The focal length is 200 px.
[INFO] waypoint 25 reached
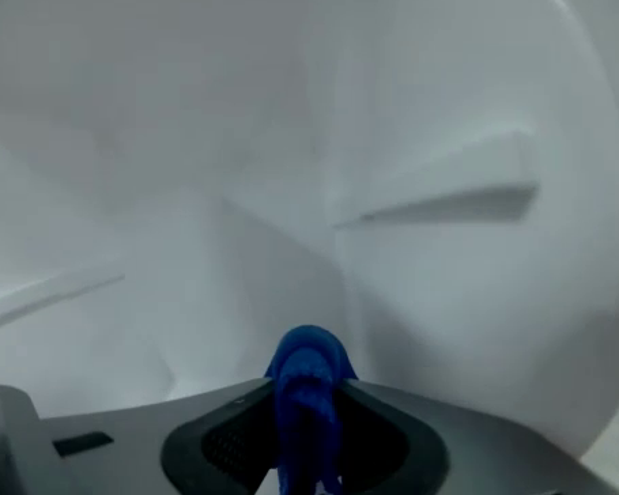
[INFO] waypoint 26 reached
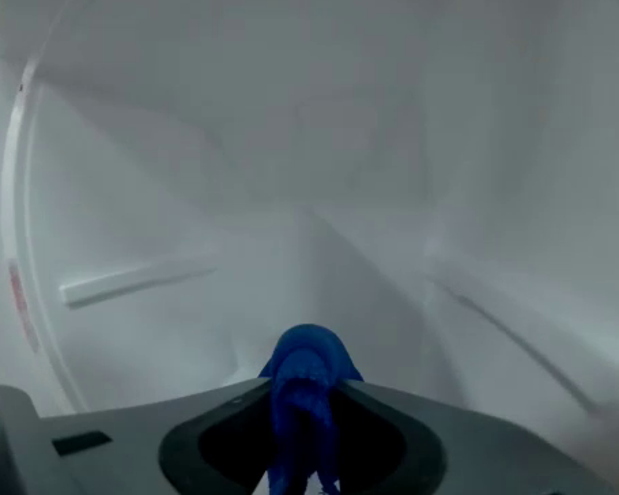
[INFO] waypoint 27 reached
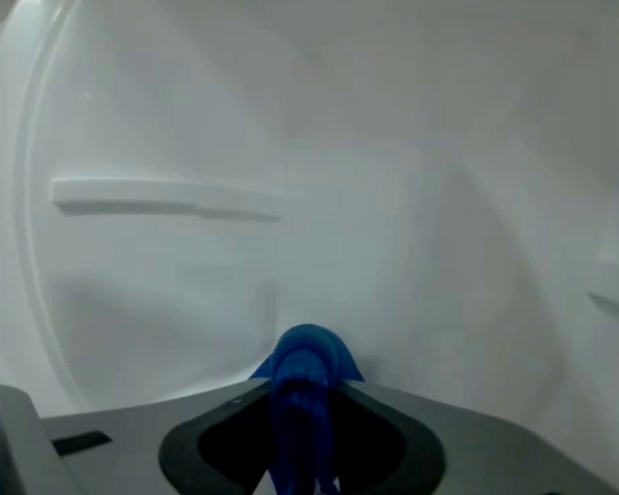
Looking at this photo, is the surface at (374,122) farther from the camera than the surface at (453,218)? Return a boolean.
True
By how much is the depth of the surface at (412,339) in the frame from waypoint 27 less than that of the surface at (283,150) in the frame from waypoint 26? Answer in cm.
6.7cm.
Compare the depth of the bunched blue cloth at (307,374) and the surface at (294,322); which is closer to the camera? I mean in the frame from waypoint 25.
The bunched blue cloth at (307,374).
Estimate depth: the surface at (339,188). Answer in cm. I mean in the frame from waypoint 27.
About 12.5cm.
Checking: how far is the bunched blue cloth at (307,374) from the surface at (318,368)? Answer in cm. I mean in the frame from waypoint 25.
About 0.6cm.
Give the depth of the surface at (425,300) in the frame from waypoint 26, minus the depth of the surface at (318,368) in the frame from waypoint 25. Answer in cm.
6.4cm.
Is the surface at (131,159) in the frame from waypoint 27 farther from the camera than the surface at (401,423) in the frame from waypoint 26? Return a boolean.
True
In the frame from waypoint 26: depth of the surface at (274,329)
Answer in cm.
About 18.3cm.
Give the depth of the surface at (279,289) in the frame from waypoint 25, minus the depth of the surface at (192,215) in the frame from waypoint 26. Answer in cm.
-3.8cm.
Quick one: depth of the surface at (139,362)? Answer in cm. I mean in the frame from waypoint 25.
About 14.6cm.
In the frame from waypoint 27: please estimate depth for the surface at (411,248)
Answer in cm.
About 10.2cm.
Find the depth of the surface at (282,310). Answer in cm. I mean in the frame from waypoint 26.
About 18.0cm.
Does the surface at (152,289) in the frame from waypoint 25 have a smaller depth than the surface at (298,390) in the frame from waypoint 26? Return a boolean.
False
